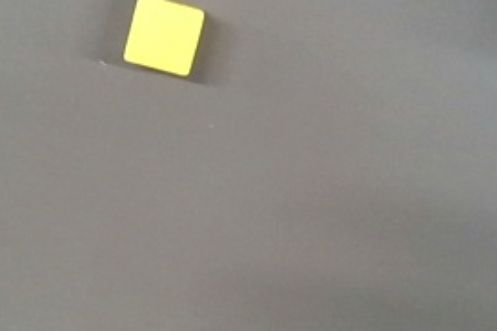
(1) Confirm or deny: the yellow block is wider than 3 cm.
Solution: Yes.
(2) What's the depth of the yellow block in this frame?
Solution: 51.5 cm.
